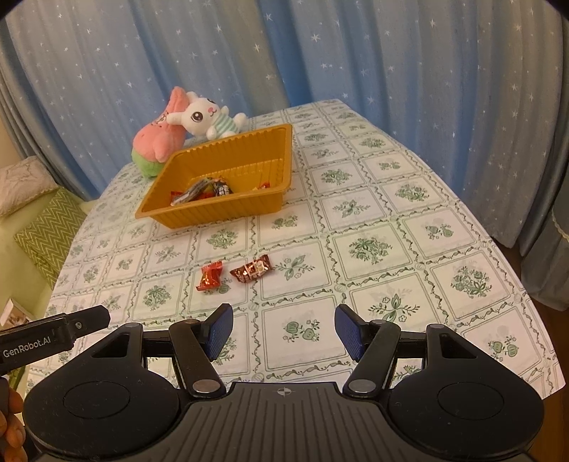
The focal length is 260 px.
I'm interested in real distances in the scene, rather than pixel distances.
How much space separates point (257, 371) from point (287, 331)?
0.054 meters

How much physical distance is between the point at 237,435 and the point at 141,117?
3.824 ft

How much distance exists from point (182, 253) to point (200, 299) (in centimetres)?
10.4

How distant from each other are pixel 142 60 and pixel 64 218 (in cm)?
85.9

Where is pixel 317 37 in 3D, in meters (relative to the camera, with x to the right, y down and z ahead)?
(0.106, -0.649, 0.636)

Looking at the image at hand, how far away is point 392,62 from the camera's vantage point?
651 mm

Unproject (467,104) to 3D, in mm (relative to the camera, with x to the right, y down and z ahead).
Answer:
(650, -499, 670)

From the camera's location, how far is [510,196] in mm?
871

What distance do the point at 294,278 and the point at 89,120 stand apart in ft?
4.201

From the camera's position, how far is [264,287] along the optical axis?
0.320 m

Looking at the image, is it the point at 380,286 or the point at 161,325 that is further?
the point at 161,325

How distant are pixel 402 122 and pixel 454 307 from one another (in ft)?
2.610

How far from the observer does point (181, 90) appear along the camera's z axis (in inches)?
22.47

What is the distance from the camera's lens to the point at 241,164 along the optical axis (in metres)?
0.530

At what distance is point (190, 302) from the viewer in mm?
329

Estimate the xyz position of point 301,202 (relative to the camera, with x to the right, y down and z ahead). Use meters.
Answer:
(0.028, -0.068, 0.415)

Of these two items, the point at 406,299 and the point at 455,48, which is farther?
the point at 455,48

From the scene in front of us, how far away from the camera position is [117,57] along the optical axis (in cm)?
68.1

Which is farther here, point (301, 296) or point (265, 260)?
point (265, 260)

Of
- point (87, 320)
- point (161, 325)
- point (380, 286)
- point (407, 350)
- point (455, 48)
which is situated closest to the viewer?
point (407, 350)

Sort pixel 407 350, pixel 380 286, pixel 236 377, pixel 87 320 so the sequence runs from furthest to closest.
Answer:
pixel 380 286 > pixel 236 377 > pixel 87 320 > pixel 407 350

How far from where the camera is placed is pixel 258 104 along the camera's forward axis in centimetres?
78.2

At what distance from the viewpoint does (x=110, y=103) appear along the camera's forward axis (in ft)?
2.731
